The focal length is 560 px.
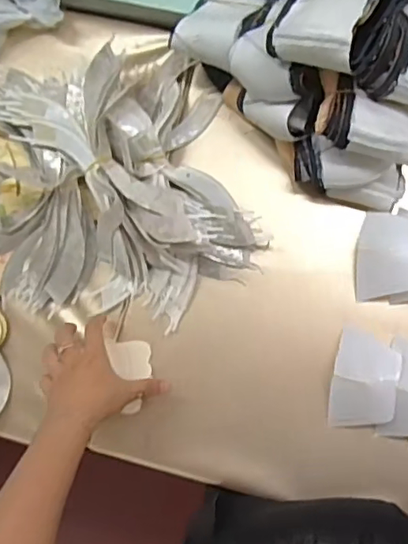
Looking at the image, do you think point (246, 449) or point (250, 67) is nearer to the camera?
point (250, 67)

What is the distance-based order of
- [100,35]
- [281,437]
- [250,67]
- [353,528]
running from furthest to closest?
1. [100,35]
2. [281,437]
3. [250,67]
4. [353,528]

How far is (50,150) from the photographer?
66.4cm

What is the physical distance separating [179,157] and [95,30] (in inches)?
7.86

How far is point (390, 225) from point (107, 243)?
32.0cm

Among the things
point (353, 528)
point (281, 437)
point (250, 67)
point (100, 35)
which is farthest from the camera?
point (100, 35)

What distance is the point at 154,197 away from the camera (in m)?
0.613

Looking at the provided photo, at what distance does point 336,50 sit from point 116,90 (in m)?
0.301

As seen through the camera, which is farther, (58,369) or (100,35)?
(100,35)

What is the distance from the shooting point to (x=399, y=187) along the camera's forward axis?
61.8cm

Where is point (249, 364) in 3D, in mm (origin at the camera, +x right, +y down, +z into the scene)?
(55, 108, 651)

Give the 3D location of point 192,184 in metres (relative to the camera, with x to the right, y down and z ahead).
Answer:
(-0.011, -0.100, 0.634)

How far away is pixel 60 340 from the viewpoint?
2.024 ft

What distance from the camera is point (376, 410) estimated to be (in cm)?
59.2

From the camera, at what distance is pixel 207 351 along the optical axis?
655 millimetres

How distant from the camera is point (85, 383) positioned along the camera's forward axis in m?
0.551

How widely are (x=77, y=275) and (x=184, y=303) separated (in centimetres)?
12.9

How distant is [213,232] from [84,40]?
1.011 ft

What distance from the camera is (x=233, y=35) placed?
1.967 ft

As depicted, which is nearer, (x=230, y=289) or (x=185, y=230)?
(x=185, y=230)

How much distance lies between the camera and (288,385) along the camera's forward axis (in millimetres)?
643

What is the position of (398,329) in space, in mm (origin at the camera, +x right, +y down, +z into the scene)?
(218, 64, 610)

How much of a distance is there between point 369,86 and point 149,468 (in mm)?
478
